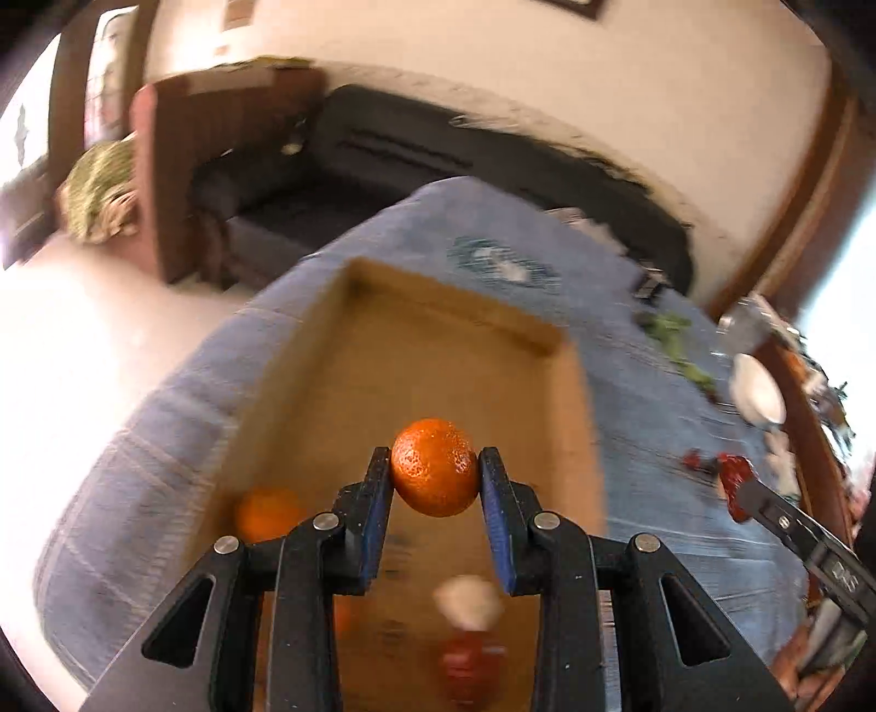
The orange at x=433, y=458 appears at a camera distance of 10.6 cm.
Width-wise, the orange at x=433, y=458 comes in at 2.9 cm.
